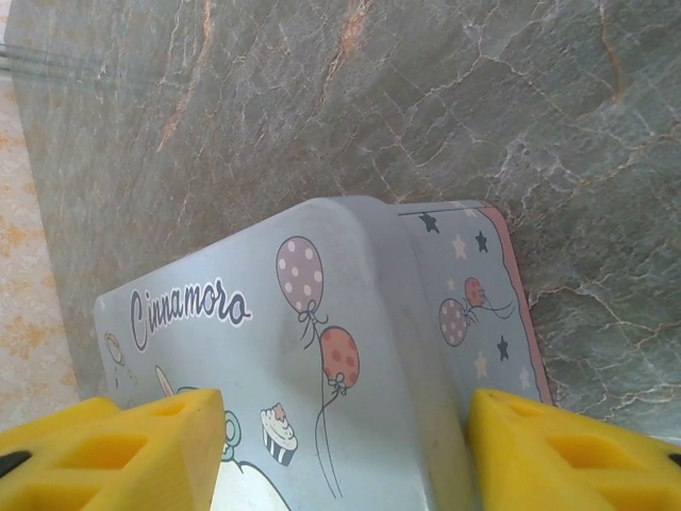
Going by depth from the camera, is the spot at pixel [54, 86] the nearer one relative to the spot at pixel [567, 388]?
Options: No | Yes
No
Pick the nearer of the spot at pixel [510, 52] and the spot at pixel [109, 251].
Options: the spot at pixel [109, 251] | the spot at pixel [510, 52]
the spot at pixel [510, 52]
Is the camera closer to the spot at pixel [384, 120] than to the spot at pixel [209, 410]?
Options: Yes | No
No
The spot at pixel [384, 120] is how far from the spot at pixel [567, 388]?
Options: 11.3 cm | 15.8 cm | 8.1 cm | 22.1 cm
11.3 cm
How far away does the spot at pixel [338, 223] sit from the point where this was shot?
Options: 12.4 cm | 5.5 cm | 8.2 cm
8.2 cm
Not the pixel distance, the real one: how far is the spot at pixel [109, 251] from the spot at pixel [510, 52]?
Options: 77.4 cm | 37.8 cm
37.8 cm
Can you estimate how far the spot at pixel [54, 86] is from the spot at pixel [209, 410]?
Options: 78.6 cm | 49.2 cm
49.2 cm
